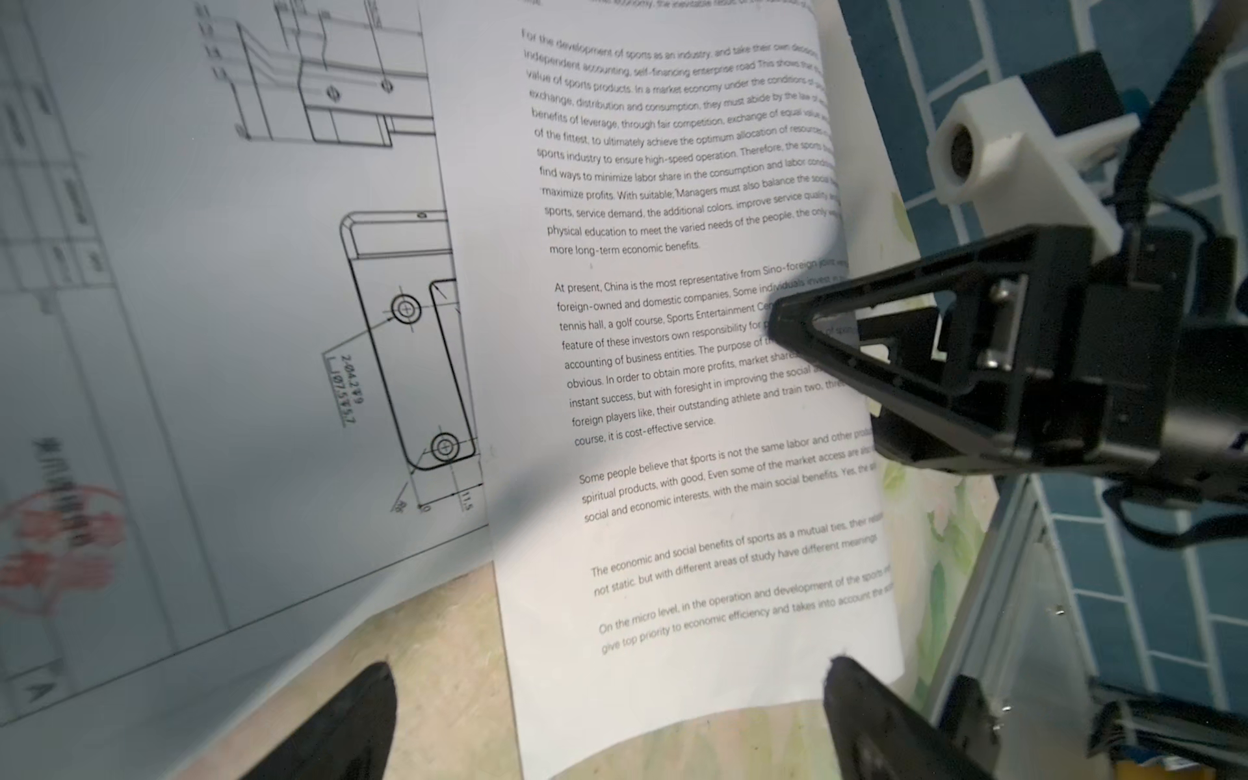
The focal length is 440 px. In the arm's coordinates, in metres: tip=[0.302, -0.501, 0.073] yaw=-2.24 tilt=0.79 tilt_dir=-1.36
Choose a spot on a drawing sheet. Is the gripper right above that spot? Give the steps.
Drawing sheet: at (240, 459)
Spot straight below the gripper: (510, 611)
Gap right in the picture ≈ -0.070 m
Gap up in the picture ≈ 0.044 m
Picture right, in the arm's axes = (cos(yaw), sin(yaw)) = (cos(-2.24), sin(-2.24)) = (-0.620, -0.784)
Picture up, in the arm's axes = (-sin(yaw), cos(yaw)) = (0.784, -0.620)
Move = gap right · picture right + gap up · picture up = -0.070 · (-0.620, -0.784) + 0.044 · (0.784, -0.620) = (0.078, 0.028) m
Target = tip + move = (0.302, -0.501) + (0.078, 0.028) = (0.380, -0.473) m
Distance to move = √(0.078² + 0.028²) = 0.083 m
Lined up (within 0.02 m)? 0.083 ≥ 0.02, so no
